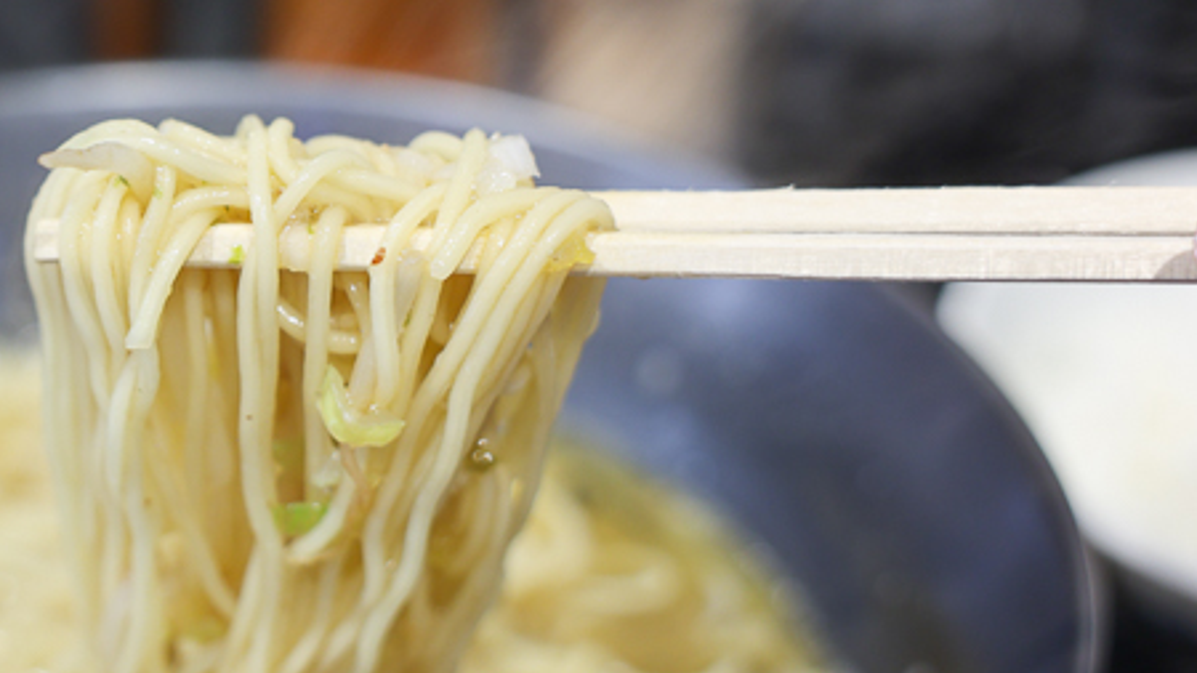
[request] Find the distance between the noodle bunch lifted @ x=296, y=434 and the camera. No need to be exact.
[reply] 0.28 metres
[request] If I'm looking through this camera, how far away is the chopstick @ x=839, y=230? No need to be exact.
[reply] 0.26 metres
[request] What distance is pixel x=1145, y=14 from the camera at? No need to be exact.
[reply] 0.52 metres
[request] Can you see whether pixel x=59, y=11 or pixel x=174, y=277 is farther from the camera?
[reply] Pixel x=59, y=11
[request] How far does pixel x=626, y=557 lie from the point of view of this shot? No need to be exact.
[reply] 0.37 metres
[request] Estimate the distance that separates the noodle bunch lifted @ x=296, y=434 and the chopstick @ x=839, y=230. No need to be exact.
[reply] 0.07 metres
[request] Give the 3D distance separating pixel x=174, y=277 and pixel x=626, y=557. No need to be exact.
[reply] 0.13 metres
